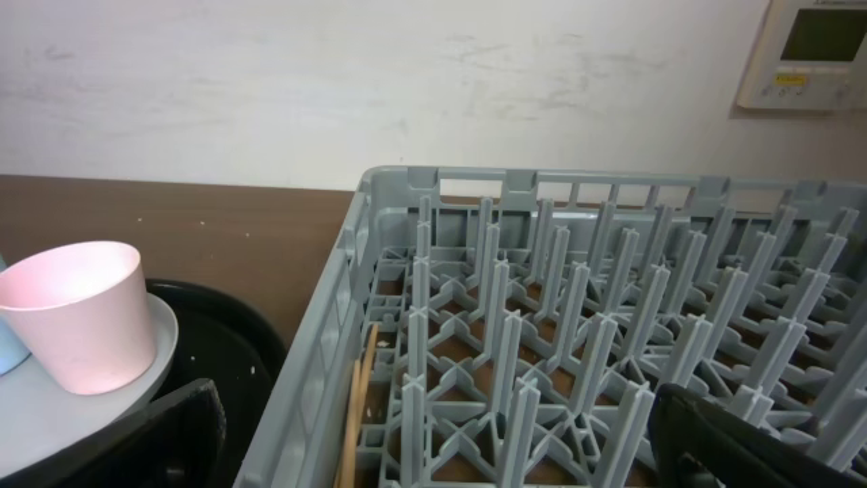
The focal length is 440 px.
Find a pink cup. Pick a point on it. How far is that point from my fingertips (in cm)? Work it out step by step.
Where the fingertips would meet: pixel (428, 403), depth ≈ 9.5 cm
Pink cup: pixel (73, 302), depth ≈ 25.1 cm
Ahead = object depth − fingertip depth = 25.1 − 9.5 = 15.6 cm
Right of the fingertips ≈ -20.5 cm
Down from the fingertips ≈ 0.0 cm
Total distance = √(ahead² + right² + down²) = √(15.6² + (-20.5)² + 0.0²) = 25.8 cm
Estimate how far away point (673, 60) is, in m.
0.525
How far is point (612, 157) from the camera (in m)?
0.588
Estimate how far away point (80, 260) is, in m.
0.302
